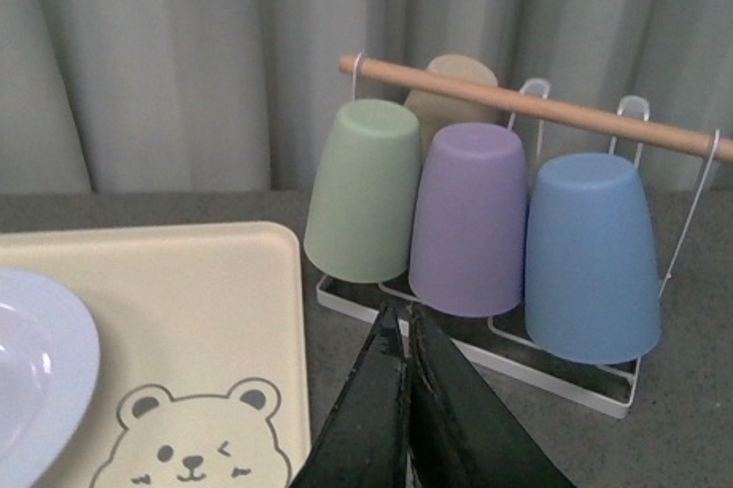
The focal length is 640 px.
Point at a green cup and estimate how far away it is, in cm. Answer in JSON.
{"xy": [364, 193], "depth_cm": 39.2}
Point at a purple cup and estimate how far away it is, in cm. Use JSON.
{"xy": [469, 221], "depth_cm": 36.6}
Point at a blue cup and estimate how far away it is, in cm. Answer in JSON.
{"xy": [592, 255], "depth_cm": 33.7}
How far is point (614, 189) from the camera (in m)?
0.330
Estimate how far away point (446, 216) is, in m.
0.372
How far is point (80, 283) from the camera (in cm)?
50.3
